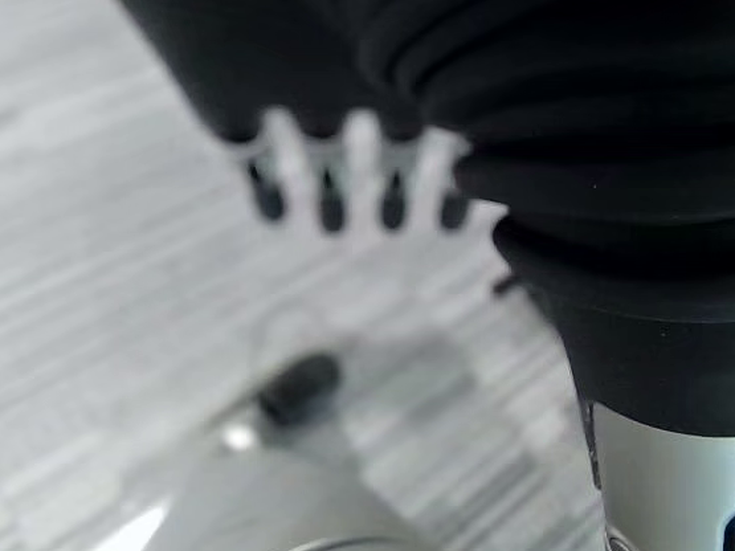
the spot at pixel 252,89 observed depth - 0.10 metres.
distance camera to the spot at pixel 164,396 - 0.50 metres.
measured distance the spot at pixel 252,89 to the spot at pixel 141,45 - 0.75 metres.
